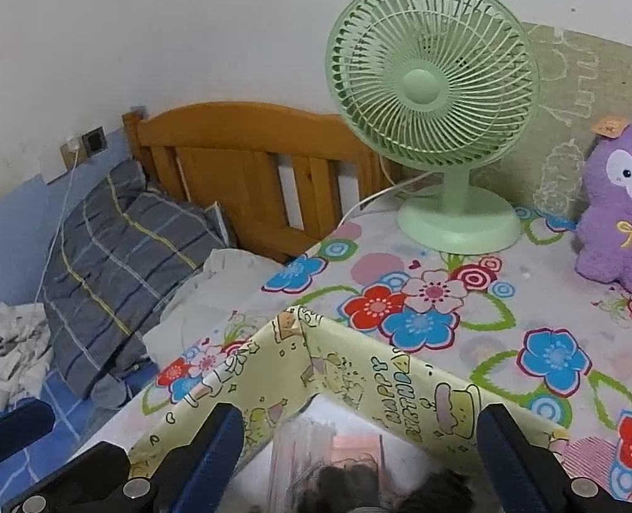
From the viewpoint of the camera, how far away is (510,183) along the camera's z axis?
538 millimetres

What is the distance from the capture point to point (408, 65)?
0.318m

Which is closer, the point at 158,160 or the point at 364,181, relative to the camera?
the point at 364,181

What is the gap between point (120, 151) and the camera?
1.171m

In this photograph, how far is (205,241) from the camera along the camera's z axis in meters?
0.920

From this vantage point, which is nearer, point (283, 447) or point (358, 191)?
point (283, 447)

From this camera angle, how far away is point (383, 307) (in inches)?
15.41

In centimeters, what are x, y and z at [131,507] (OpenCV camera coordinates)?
(-4.2, 5.2, 6.4)

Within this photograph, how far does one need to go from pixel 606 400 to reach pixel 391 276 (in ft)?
0.879

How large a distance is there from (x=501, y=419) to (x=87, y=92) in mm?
1405

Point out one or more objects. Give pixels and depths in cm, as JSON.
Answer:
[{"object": "yellow box", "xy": [362, 369], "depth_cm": 23.7}]

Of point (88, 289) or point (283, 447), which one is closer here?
point (283, 447)

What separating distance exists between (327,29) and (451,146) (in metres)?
0.392

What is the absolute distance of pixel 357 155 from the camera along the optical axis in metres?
0.658

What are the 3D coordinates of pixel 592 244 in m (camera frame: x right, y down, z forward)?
(0.321, -0.025, 0.367)

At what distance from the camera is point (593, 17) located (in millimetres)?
326

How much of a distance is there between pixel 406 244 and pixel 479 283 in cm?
11.2

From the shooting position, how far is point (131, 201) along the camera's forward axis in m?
1.043
